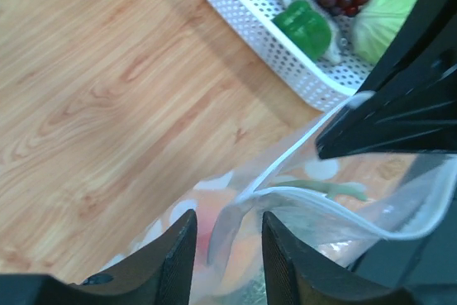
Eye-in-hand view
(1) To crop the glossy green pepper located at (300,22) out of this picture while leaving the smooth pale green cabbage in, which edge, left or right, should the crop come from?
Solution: Left
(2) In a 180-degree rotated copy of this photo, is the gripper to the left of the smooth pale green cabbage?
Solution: No
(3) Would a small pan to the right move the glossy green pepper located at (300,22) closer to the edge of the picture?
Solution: No
